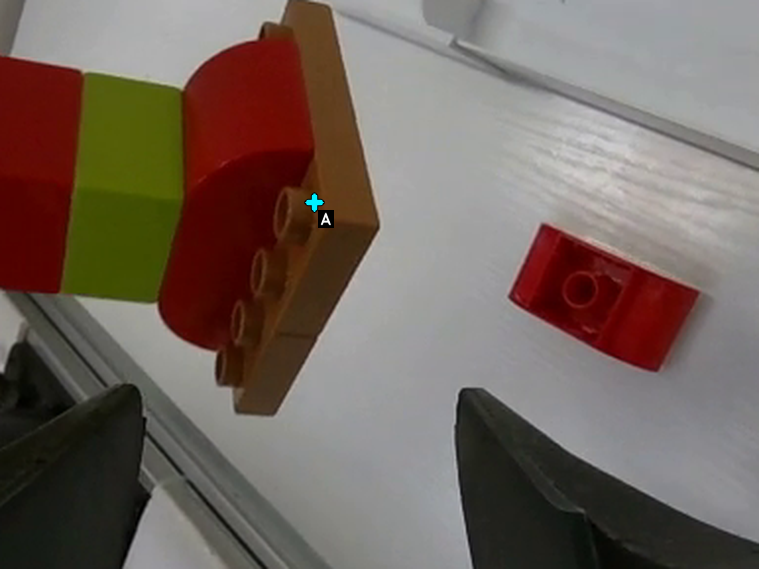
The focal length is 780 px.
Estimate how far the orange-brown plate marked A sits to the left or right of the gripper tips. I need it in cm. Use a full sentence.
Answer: In the left-right direction, the orange-brown plate marked A is displaced from the claw by 0.4 centimeters right.
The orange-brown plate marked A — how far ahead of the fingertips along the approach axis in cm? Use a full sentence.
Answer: To be level with the orange-brown plate marked A, the gripper must still advance 1.6 centimeters.
